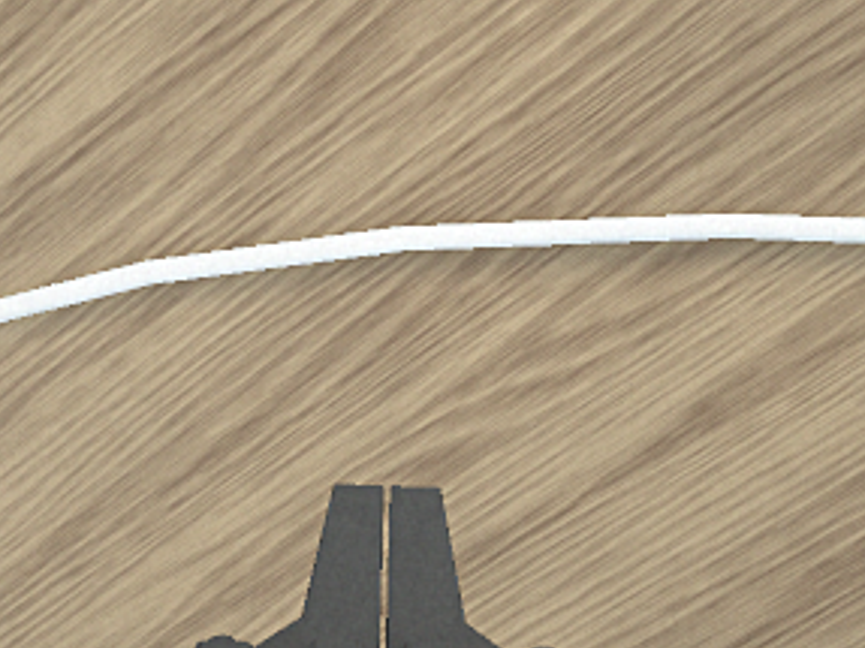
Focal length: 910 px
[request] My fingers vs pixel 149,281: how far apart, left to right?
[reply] Left by 58 millimeters.
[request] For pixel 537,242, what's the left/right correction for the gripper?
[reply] Right by 35 millimeters.
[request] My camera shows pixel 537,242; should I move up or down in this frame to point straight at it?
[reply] Up.
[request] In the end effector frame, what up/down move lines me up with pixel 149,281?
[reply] Up by 24 millimeters.
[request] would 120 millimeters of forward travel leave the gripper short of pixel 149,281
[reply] No.
